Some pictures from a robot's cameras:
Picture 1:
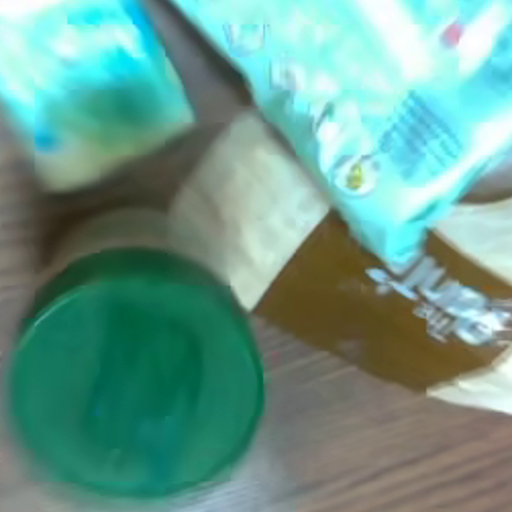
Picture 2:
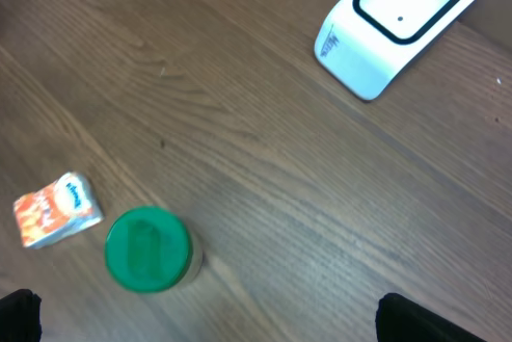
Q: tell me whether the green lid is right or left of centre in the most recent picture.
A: Left
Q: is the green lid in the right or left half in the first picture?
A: Left
